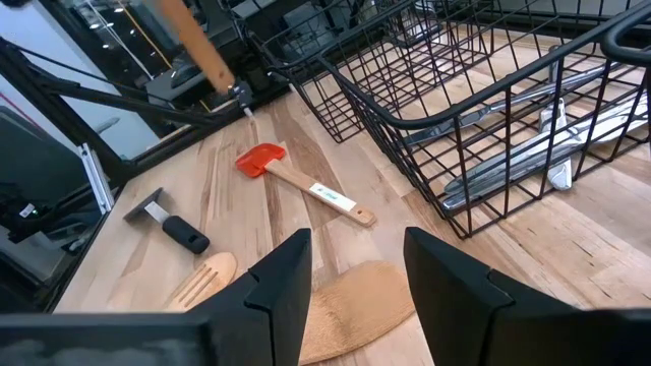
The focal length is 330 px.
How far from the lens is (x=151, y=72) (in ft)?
11.139

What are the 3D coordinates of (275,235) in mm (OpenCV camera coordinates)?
(-62, 54, 350)

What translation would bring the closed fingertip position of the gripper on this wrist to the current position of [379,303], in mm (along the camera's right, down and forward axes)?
(22, 66, 123)

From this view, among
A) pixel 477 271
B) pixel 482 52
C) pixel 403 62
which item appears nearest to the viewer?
pixel 477 271

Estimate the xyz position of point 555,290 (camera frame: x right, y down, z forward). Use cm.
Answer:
(13.1, 6.2, 19.2)

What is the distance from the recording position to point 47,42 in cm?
289.1

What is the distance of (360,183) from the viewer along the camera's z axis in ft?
1.167

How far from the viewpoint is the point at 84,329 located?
0.034m

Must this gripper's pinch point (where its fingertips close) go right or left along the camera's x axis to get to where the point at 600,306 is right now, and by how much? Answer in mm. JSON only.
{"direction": "right", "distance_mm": 134}

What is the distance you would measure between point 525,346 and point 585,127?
279mm

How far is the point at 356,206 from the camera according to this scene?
31.7 cm

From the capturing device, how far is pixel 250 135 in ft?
2.002

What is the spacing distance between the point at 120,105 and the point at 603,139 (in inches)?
30.24

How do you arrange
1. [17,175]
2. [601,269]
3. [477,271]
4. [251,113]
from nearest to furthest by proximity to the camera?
[477,271]
[601,269]
[251,113]
[17,175]

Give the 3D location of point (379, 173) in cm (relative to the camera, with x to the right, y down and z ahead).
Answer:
(4.9, -1.2, 35.3)

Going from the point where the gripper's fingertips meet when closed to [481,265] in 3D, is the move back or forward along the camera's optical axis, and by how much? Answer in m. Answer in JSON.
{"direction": "back", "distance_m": 0.033}

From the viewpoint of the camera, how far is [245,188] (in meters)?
0.460

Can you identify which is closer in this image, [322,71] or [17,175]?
[322,71]

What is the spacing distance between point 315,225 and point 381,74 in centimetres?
32.6

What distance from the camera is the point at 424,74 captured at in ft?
1.584

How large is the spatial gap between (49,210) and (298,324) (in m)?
0.939

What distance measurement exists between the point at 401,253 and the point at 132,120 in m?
3.397

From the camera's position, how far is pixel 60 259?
225.0 cm

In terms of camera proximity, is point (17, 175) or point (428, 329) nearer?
point (428, 329)

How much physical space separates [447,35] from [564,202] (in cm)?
43.0

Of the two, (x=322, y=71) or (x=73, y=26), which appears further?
(x=73, y=26)

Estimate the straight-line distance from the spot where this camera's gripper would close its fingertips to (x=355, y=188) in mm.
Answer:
243
